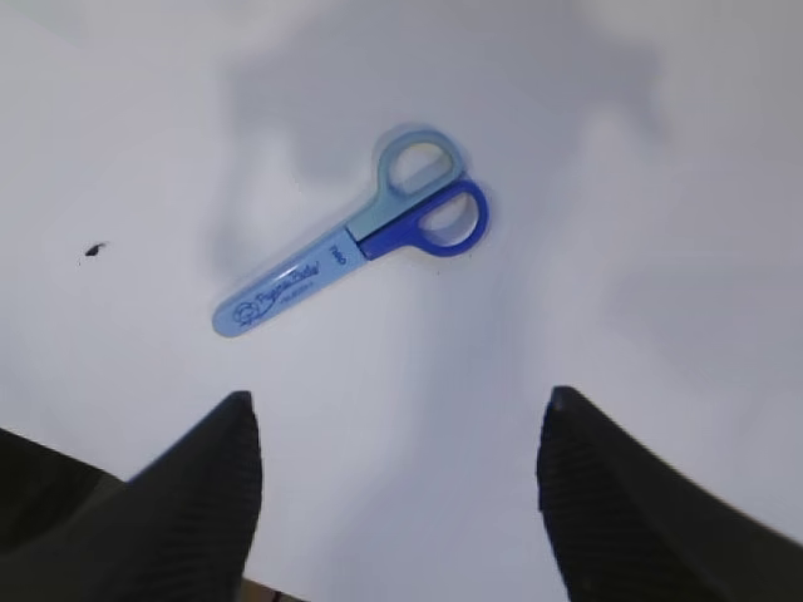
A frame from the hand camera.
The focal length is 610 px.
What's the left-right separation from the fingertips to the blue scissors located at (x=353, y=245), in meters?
0.016 m left, more or less.
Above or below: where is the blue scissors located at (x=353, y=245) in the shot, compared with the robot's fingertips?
The blue scissors located at (x=353, y=245) appears above the robot's fingertips in the shot.
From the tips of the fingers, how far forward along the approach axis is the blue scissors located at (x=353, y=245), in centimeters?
12.9 cm from the fingertips.
